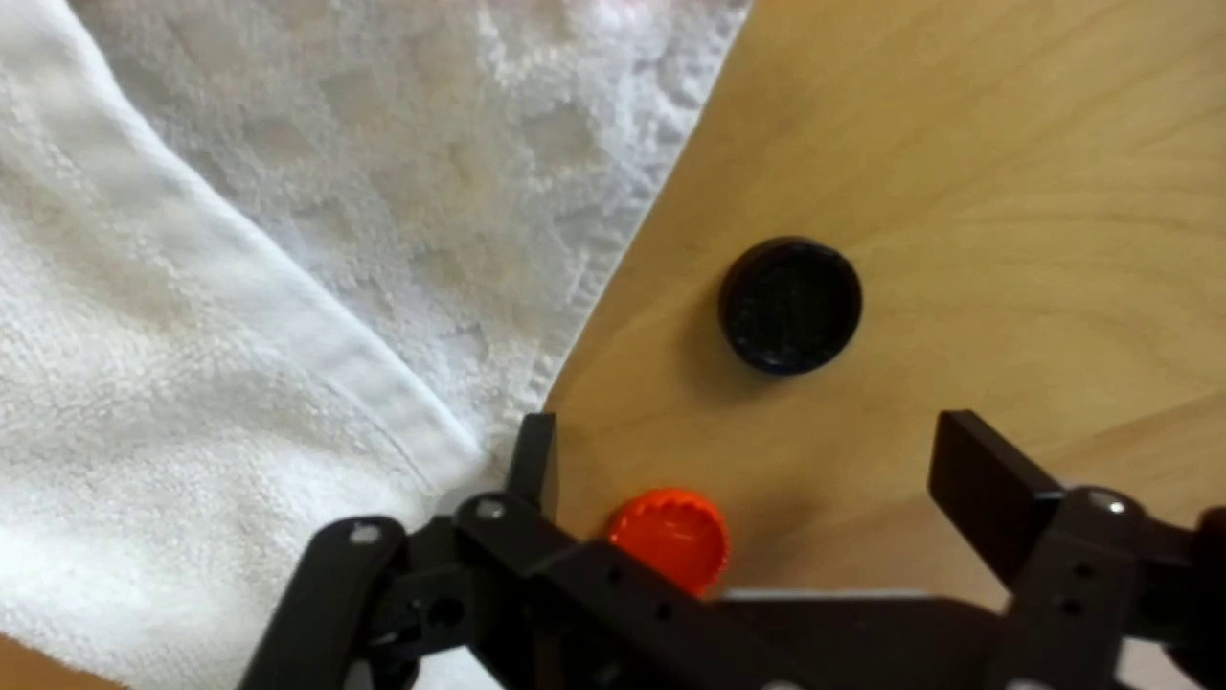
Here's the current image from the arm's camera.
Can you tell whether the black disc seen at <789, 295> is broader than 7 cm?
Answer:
no
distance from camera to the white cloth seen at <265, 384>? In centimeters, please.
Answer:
In camera coordinates, the white cloth seen at <265, 384> has a depth of 13.8 cm.
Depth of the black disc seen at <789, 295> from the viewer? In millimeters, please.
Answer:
Relative to the camera, the black disc seen at <789, 295> sits at a depth of 154 mm.
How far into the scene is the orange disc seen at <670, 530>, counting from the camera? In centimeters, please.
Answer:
The orange disc seen at <670, 530> appears at a camera distance of 17.7 cm.
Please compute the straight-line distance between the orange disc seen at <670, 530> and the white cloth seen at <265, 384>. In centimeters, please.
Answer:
The straight-line distance between the orange disc seen at <670, 530> and the white cloth seen at <265, 384> is 9.9 cm.
